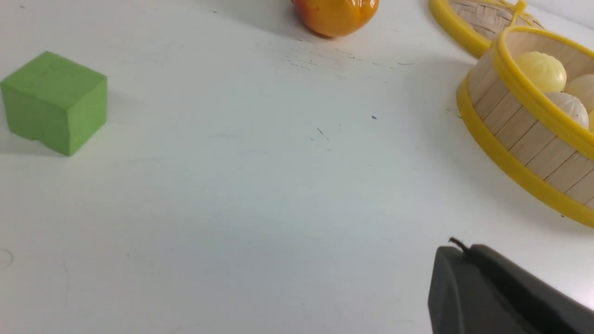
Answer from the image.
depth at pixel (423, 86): 410 mm
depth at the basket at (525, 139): 342 mm
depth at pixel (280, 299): 207 mm
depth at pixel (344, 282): 227 mm
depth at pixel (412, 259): 256 mm
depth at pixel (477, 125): 376 mm
